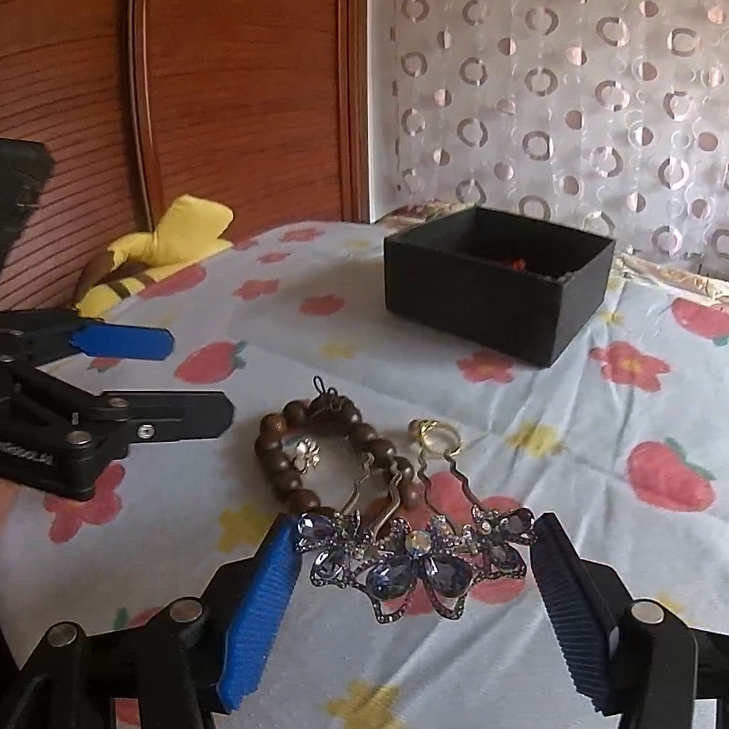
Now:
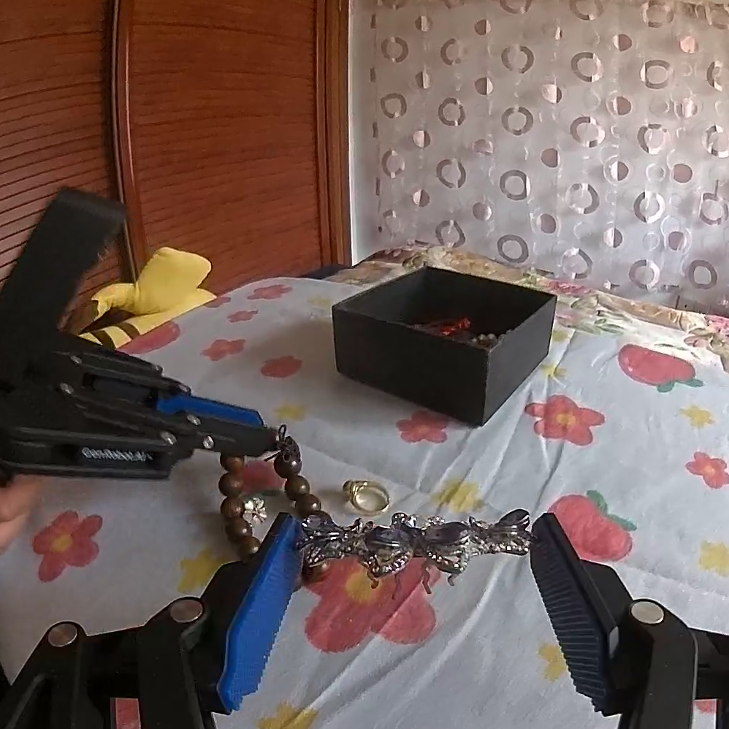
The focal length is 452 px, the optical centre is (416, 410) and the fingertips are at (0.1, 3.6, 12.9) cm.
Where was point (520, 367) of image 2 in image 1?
[582, 309]
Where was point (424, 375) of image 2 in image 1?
[487, 312]
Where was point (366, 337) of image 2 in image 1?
[421, 272]
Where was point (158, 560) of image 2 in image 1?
[193, 516]
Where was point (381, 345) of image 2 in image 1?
[439, 279]
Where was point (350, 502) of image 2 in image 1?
[417, 443]
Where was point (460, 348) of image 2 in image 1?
[530, 282]
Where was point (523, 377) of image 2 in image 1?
[583, 321]
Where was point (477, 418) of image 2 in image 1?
[544, 359]
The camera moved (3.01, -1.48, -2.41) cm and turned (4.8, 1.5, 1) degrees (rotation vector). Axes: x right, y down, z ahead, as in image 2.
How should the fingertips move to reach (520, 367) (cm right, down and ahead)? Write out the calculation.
Match in image 1: (582, 309)
Lens distortion: too large to triangulate
Estimated depth ≈ 31.7 cm
Right of the camera = (x - centre x) * depth / focal length = (520 - 416) * 31.7 / 452 = 7.3 cm
Down from the camera = (y - centre y) * depth / focal length = (367 - 410) * 31.7 / 452 = -3.0 cm
Offset = (right, down, depth) - fingertips = (7.3, -3.0, 31.7) - (0.1, 3.6, 12.9) = (7.2, -6.6, 18.8) cm
Would closing now pinch that exact spot? no
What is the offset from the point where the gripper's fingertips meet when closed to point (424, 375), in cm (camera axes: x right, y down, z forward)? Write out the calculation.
Match in image 1: (487, 312)
Lens distortion: small
Corrected for the turn = (487, 312) rotated by (-4.8, -1.5, -1) degrees = (473, 350)
Shift in x = 473 - 424 = 49 px
Pixels from centre = 473 - 416 = 57 px
Depth = (focal length * move right - pixels from centre * move ahead) / shift = (452 * 3.01 - 57 * (-2.41)) / 49 = (1360.52 - (-137.37)) / 49 = 1497.89 / 49 = 30.6 cm
Right of the camera = (x - centre x) * depth / focal length = (424 - 416) * 30.6 / 452 = 0.5 cm
Down from the camera = (y - centre y) * depth / focal length = (375 - 410) * 30.6 / 452 = -2.4 cm
Offset = (right, down, depth) - fingertips = (0.5, -2.4, 30.6) - (0.1, 3.6, 12.9) = (0.4, -6.0, 17.7) cm
Would closing now pinch that exact spot? no
